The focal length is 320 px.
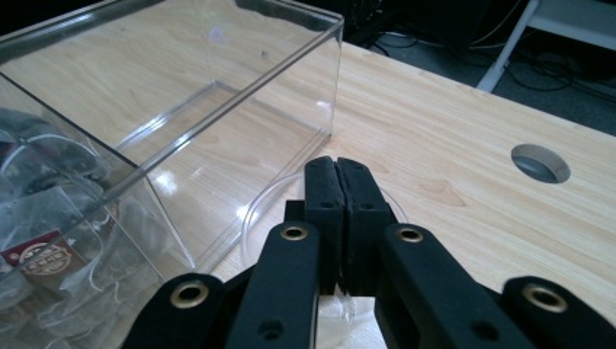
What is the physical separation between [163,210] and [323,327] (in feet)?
0.383

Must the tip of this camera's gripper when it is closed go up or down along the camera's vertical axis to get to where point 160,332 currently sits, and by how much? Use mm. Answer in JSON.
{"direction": "down", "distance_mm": 17}

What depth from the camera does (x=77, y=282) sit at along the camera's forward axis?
13.5 cm

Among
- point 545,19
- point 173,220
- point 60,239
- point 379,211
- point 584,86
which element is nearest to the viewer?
point 379,211

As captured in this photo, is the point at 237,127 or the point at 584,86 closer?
the point at 237,127

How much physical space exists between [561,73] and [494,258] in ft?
5.974

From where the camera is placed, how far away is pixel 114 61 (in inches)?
9.84

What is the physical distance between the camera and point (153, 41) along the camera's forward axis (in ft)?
0.885

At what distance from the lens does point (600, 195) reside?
26.6 centimetres

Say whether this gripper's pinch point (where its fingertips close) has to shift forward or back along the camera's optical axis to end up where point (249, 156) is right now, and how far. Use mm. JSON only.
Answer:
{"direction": "forward", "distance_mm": 79}

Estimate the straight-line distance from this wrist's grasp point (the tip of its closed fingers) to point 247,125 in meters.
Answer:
0.083

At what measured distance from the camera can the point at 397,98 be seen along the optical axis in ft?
1.127

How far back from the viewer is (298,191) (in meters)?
0.257

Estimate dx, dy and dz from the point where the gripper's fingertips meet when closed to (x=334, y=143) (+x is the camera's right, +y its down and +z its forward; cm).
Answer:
(1.7, -3.8, 18.4)

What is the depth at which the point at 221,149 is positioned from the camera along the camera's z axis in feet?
0.539

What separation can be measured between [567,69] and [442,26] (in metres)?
0.709

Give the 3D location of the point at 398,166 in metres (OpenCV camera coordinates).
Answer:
(0.082, -0.008, 0.280)

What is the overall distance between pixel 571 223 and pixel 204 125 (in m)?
0.283

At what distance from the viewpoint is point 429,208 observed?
25.1 cm

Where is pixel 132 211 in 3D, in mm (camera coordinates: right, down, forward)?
(-72, 15, 131)

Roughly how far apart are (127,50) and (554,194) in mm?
376

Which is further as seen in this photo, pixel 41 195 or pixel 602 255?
pixel 602 255

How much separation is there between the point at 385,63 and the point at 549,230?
9.88 inches

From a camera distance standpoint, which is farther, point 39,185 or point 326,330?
point 326,330

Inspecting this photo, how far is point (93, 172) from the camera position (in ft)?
0.483

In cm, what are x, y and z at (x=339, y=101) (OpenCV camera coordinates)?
(3.5, -8.0, 33.9)

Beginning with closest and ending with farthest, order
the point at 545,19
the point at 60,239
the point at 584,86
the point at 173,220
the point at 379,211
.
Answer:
the point at 379,211 → the point at 60,239 → the point at 173,220 → the point at 545,19 → the point at 584,86
